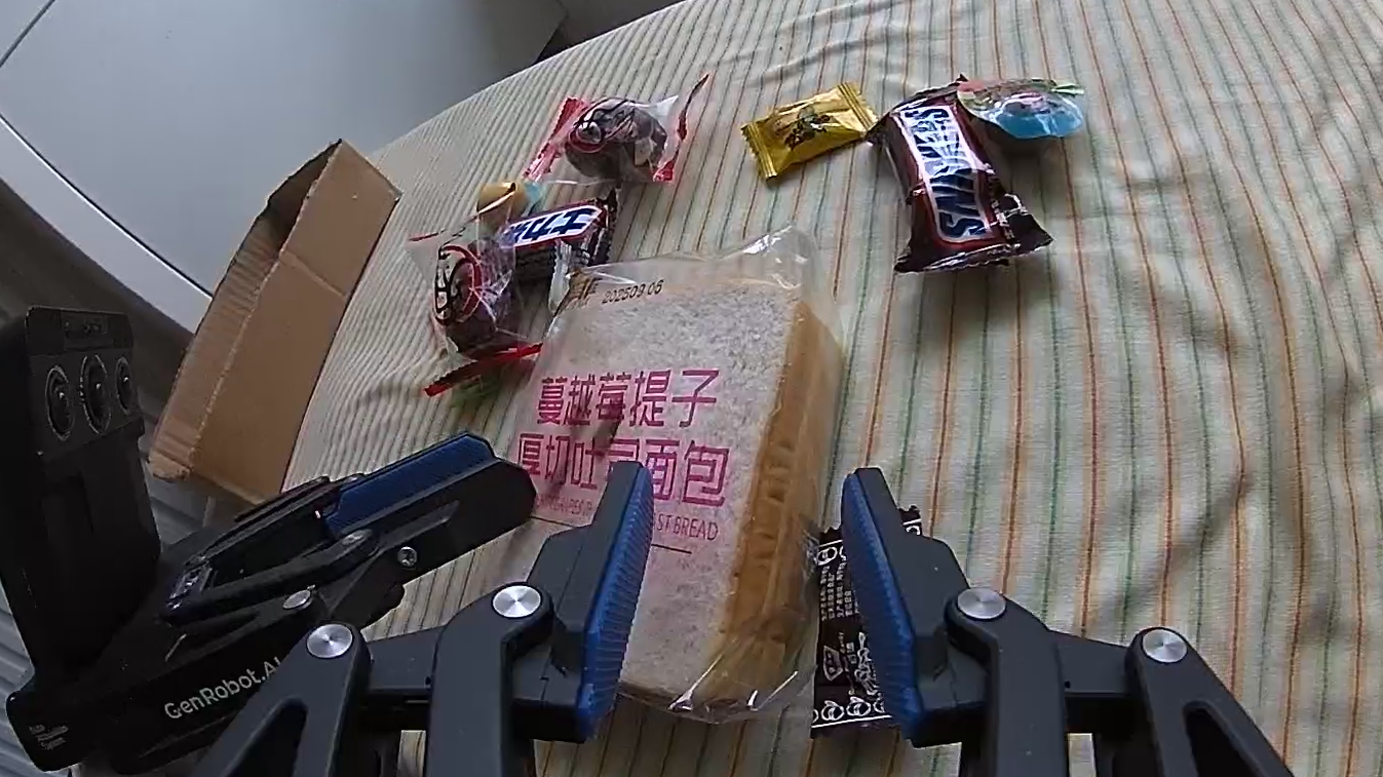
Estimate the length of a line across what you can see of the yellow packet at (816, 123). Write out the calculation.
Real size ≈ 4.6 cm
Edge pixels: (753, 152), (865, 102)
Size in pixels = √((865 - 753)² + (152 - 102)²) = 123 px
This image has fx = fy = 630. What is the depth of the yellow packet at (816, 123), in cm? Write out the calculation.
Depth = focal length × real size / size in pixels = 630 × 4.6 / 123 = 23.6 cm
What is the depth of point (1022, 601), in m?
0.115
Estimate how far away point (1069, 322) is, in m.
0.143
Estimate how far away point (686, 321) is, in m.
0.153
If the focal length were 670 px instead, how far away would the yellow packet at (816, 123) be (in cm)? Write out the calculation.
Depth = focal length × real size / size in pixels = 670 × 4.6 / 123 = 25.1 cm
